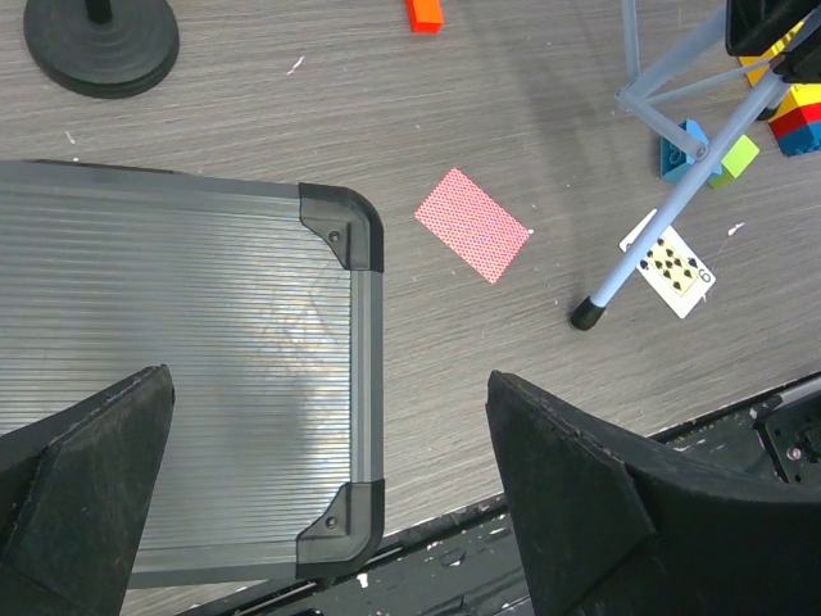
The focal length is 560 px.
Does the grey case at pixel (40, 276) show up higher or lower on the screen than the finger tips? Higher.
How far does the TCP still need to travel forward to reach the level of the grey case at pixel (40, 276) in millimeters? ~100mm.
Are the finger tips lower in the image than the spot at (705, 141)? Yes.
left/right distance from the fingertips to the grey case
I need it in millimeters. Left by 139mm.
